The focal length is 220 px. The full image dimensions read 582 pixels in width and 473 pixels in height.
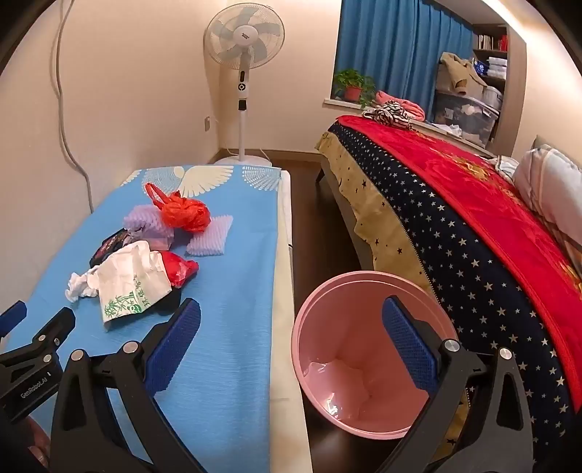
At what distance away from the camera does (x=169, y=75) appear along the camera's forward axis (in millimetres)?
607

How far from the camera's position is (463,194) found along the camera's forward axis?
312 mm

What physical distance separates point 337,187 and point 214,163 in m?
0.885

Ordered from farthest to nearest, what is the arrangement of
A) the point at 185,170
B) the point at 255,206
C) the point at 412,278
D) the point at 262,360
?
1. the point at 185,170
2. the point at 255,206
3. the point at 412,278
4. the point at 262,360

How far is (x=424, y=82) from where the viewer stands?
162.1cm

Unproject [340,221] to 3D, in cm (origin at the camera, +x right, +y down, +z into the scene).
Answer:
(25.1, -8.7, 110.5)

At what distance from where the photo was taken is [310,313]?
290 millimetres

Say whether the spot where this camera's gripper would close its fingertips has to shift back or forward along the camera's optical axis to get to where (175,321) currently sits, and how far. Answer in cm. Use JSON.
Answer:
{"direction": "back", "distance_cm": 4.7}

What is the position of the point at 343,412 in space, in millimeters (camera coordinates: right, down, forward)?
(117, 380, 372)

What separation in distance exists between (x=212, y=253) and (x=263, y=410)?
0.234m

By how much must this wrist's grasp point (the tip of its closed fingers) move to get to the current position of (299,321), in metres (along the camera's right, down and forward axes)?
(0.010, 0.063, 0.127)

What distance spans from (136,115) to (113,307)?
0.610 meters

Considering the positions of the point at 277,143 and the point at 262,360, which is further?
the point at 277,143

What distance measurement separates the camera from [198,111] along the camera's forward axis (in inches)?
39.87

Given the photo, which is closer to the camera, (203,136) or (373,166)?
(373,166)

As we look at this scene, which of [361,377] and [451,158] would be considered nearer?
[361,377]

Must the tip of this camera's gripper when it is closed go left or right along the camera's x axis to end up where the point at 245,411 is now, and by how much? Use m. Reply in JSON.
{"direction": "left", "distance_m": 0.043}

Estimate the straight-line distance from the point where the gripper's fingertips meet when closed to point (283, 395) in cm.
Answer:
12.6

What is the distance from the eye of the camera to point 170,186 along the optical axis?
1.618 ft

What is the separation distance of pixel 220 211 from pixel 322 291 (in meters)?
0.250

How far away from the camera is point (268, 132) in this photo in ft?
4.859

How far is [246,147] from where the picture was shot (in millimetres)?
1537

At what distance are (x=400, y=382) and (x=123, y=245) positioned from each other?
0.534 meters

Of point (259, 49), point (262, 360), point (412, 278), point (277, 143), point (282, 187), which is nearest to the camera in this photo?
point (262, 360)

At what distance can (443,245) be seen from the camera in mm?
298

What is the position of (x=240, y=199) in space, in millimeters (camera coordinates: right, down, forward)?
(-105, -84, 456)

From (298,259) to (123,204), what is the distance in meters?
0.653
